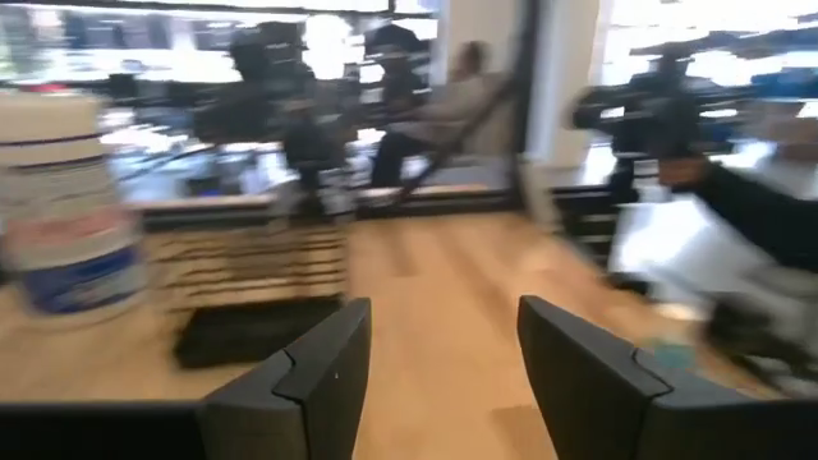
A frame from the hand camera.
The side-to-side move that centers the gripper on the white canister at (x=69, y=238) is 320mm left.
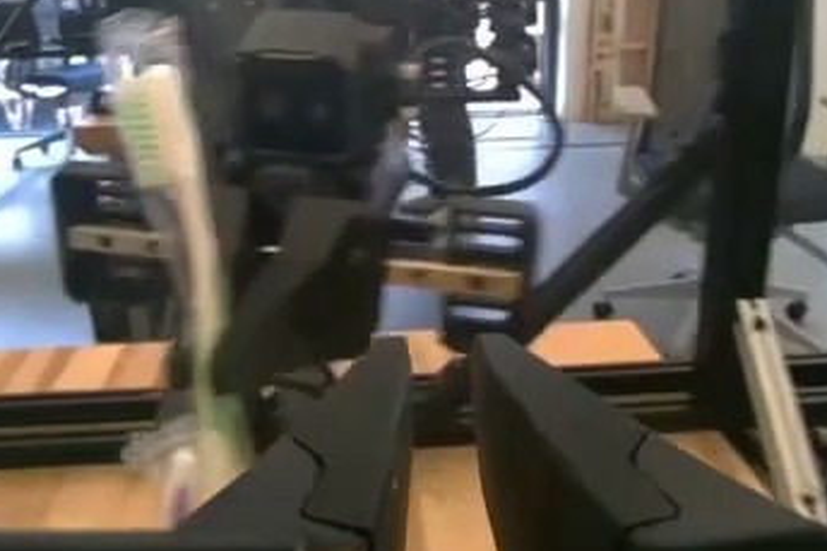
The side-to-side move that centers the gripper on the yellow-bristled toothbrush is 65mm left.
